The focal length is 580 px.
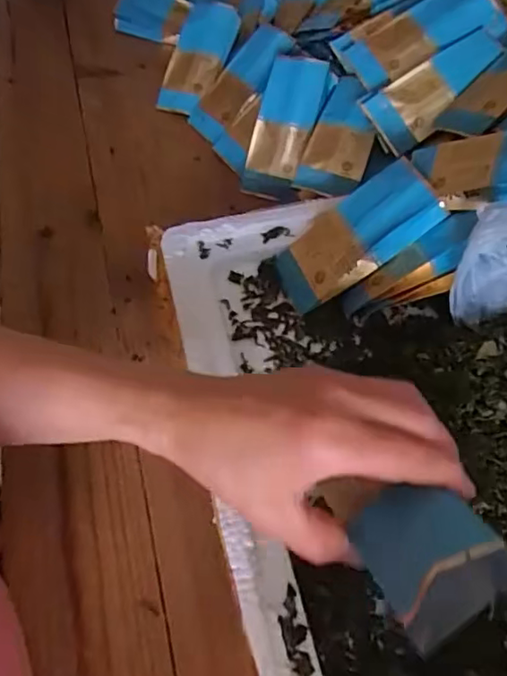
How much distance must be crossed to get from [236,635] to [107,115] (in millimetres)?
501

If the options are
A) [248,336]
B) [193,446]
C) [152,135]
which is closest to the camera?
[193,446]

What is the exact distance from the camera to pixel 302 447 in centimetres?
26.0

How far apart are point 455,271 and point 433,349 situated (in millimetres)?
53

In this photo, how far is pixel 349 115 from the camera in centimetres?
48.3

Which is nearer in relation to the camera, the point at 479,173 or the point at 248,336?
the point at 479,173

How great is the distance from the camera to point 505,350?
342 millimetres

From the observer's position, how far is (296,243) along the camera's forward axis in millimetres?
433

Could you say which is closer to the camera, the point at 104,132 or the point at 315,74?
the point at 315,74

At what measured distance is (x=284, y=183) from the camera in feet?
1.649

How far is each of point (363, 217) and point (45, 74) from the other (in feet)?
1.453

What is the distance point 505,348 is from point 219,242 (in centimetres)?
21.4

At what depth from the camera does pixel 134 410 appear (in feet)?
0.947

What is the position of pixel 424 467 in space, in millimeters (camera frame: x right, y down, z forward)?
(76, 57, 258)

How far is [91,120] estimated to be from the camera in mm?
605

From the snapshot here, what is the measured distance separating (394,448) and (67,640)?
213 millimetres

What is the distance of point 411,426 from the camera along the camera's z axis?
0.266 metres

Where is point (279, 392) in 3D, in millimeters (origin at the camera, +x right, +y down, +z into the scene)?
(13, 25, 280)

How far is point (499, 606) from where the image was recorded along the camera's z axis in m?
0.303

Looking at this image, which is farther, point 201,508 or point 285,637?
point 201,508

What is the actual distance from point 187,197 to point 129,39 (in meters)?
0.272

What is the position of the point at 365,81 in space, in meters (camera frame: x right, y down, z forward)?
(0.101, -0.234, 0.503)

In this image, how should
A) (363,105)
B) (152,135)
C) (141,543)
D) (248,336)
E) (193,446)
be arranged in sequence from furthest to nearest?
1. (152,135)
2. (363,105)
3. (248,336)
4. (141,543)
5. (193,446)
